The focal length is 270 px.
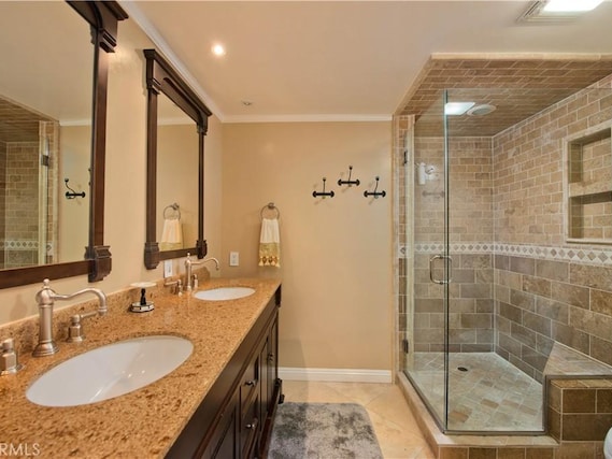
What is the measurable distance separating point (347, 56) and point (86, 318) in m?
1.82

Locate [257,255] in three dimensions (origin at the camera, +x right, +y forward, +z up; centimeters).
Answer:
(-43, 242, -23)

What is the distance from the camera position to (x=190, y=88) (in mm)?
1796

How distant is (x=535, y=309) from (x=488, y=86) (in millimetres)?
1838

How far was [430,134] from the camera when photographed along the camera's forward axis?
2233 millimetres

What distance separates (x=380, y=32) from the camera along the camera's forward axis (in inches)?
56.0

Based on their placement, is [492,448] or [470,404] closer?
[492,448]

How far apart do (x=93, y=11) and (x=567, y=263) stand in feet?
10.4

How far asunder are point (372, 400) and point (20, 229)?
2.32 metres

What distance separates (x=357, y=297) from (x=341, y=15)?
1.97m

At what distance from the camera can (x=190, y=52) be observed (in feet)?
5.08

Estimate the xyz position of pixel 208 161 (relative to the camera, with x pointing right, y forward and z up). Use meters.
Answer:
(-0.78, 2.15, 0.54)

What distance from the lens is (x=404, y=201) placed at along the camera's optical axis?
7.85 feet

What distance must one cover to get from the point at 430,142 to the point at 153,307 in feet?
7.48

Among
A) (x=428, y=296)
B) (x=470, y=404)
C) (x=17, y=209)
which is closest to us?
(x=17, y=209)

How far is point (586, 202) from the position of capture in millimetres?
1979

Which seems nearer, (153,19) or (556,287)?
(153,19)

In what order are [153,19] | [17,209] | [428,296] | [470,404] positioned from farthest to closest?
[428,296] → [470,404] → [153,19] → [17,209]

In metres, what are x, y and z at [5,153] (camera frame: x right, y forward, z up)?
(-0.85, 0.76, 0.22)

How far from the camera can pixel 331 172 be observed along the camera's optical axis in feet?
7.88

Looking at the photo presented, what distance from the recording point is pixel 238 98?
2098mm

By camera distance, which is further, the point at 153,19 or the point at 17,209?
the point at 153,19

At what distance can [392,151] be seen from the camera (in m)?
2.41
